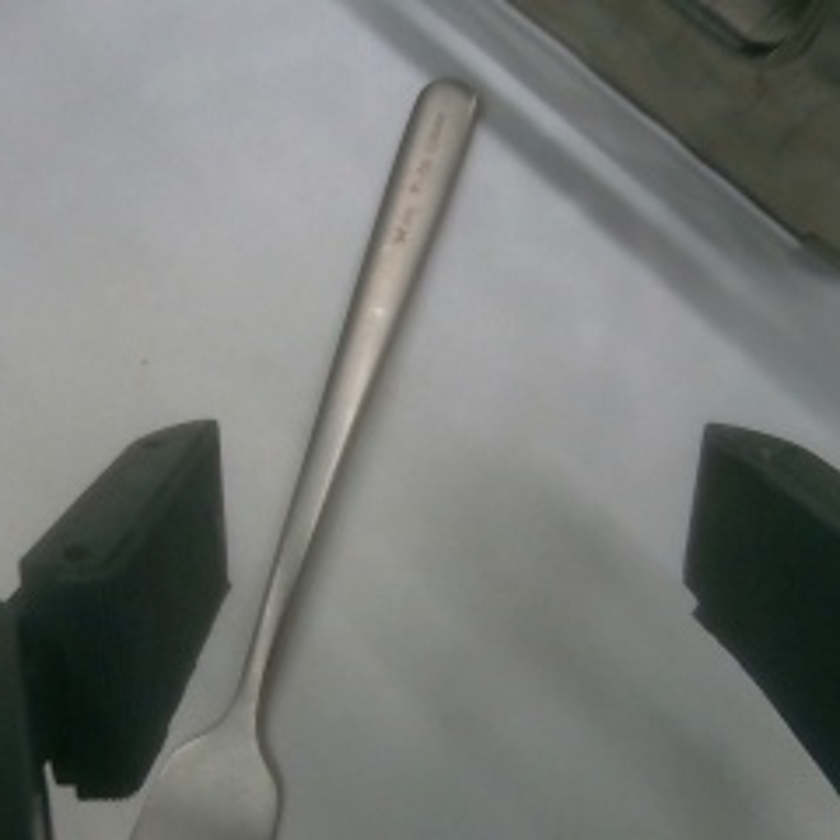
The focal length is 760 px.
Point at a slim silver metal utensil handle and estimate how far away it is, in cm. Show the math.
Pixel: (435, 134)
Endpoints: (237, 700), (455, 83)
Apparent size = √((455 − 237)² + (700 − 83)²) = 654 px
Real size ≈ 12.7 cm
Distance = focal length × real size ÷ apparent size = 760 × 12.7 ÷ 654 = 14.8 cm
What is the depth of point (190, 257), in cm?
15.6
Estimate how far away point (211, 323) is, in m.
0.152
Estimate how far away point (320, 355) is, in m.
0.148
